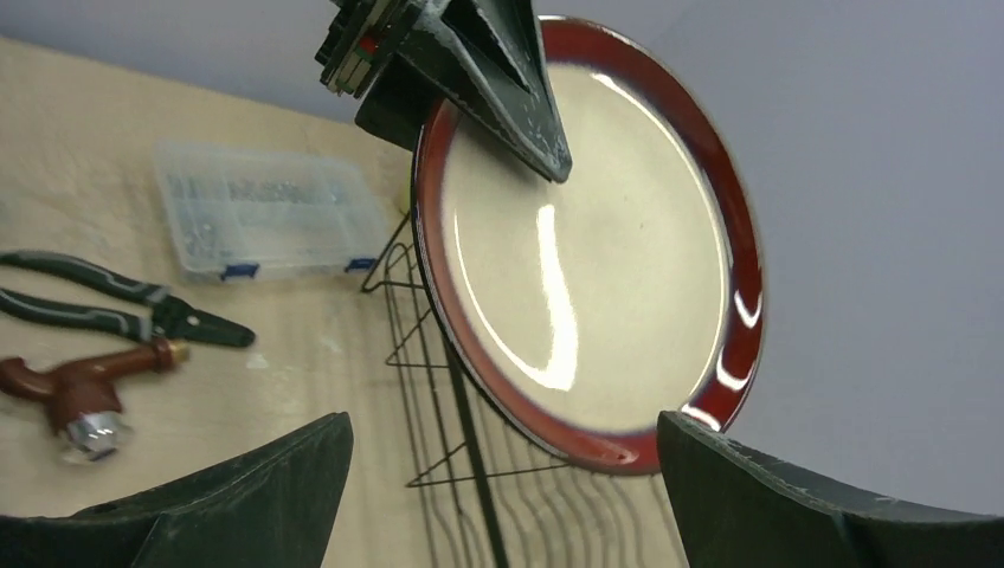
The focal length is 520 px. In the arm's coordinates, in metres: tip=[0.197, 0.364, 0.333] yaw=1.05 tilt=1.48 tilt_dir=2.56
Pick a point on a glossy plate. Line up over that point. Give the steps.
Glossy plate: at (594, 278)
Going straight down, the gripper lands: below the picture
Offset right in the picture ≈ 0.051 m
Offset up in the picture ≈ 0.084 m
Picture right, in the arm's axes = (cos(yaw), sin(yaw)) = (cos(1.05), sin(1.05)) = (0.498, 0.867)
Picture up, in the arm's axes = (-sin(yaw), cos(yaw)) = (-0.867, 0.498)
Move = offset right × picture right + offset up × picture up = 0.051 × (0.498, 0.867) + 0.084 × (-0.867, 0.498) = (-0.047, 0.086) m
Goal = tip + move = (0.197, 0.364) + (-0.047, 0.086) = (0.150, 0.450) m
Distance to move = √((-0.047)² + 0.086²) = 0.098 m
Lined up before the move (within 0.02 m)? 0.098 ≥ 0.02, so no
